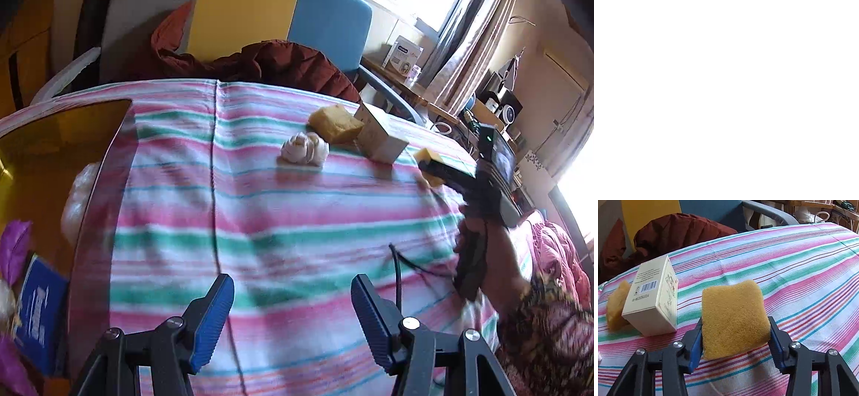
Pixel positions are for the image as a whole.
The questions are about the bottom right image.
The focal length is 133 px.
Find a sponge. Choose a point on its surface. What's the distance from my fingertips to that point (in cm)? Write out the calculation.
Where the fingertips would meet: pixel (737, 320), depth: about 12.9 cm
Sponge: pixel (733, 318), depth: about 10.1 cm
Forward = object depth - fingertip depth = 10.1 - 12.9 = -2.8 cm
Right of the fingertips: about -0.3 cm
Down from the fingertips: about -1.0 cm
Straight-line distance = sqrt(forward^2 + right^2 + down^2) = sqrt((-2.8)^2 + (-0.3)^2 + (-1.0)^2) = 3.0 cm
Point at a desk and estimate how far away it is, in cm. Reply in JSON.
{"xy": [812, 284], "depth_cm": 17.2}
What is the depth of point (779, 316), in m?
0.143
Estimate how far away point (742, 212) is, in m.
0.754
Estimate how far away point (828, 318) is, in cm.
13.1
